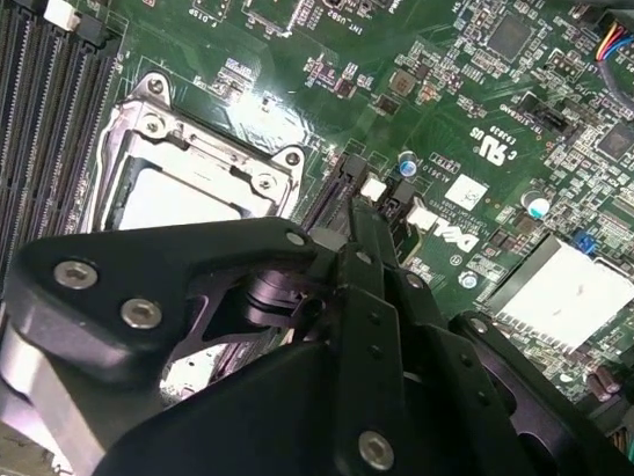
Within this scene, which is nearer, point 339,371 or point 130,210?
point 339,371

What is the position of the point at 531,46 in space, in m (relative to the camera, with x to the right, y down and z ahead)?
(0.073, -0.065, 0.155)

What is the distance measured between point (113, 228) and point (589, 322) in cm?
21.0

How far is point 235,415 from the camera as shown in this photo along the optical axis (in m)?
0.07

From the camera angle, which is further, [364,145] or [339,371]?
[364,145]

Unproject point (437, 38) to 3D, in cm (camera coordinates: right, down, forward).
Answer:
(4.1, -6.8, 15.6)

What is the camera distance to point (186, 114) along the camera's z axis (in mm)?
173

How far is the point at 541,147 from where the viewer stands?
172 mm

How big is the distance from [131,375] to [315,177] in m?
0.12

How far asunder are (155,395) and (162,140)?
4.82 inches

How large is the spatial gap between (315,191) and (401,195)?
0.122ft

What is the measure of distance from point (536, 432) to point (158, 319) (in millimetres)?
85

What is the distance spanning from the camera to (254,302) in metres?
0.11

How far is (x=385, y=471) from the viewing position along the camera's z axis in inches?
2.43

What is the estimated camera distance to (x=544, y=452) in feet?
0.32

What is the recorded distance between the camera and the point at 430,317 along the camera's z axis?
0.12 m

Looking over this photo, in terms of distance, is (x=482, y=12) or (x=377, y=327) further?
(x=482, y=12)

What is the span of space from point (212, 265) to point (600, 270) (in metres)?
0.17

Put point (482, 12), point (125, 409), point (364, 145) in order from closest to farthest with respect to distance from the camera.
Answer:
point (125, 409)
point (482, 12)
point (364, 145)

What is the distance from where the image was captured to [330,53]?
0.16m

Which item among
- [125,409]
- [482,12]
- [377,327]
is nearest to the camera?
[125,409]

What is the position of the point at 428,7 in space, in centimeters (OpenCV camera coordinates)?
(3.7, -7.6, 15.1)

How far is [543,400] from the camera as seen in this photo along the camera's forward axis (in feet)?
0.33
